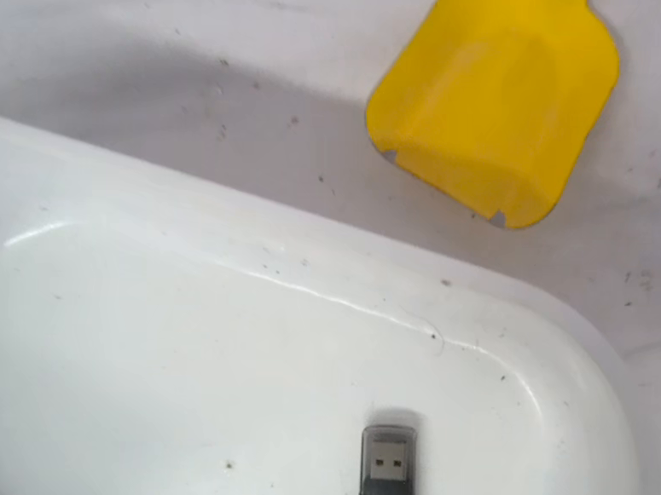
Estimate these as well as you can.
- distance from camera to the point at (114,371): 22 cm
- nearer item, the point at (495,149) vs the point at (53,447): The point at (495,149)
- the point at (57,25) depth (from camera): 24 cm
